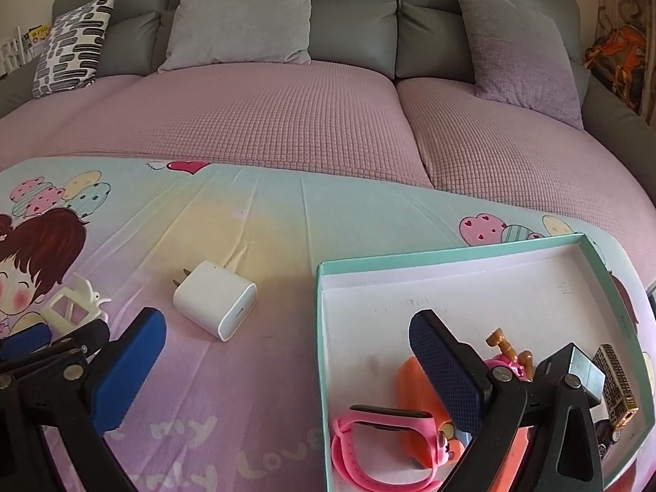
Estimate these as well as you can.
1. To reach the teal tray at pixel (321, 345), which way would the white charger plug need to slide across the image, right or left?
right
2. If you start at the white charger plug and move toward the pink watch in the picture, do you go down or up?
down
3. To place the teal tray at pixel (321, 345) at the pink watch, would a person move it down or up in the picture?
down
4. With the gripper camera view in mind, would the white charger plug be narrower than 2cm? Reply YES or NO.
NO.
5. Imagine someone sliding the pink watch over to the white charger plug. Right or left, in the image?
left
